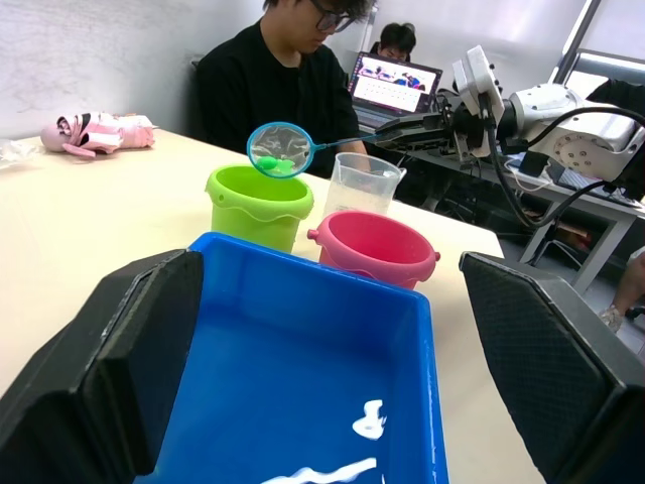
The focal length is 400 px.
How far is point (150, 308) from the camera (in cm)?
6.6
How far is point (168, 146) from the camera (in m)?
0.72
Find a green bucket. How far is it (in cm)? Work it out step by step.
Location: (258, 209)
Edges: (207, 191), (302, 218)
Size in the image = sqrt((302 - 207)^2 + (218 - 191)^2) = 99 px
Physical size: about 9.8 cm
Distance from the camera = focal length * physical size / size in the image = 400 * 9.8 / 99 = 39.6 cm
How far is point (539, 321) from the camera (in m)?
0.07
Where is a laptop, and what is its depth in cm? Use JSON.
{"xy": [390, 90], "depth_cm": 140.5}
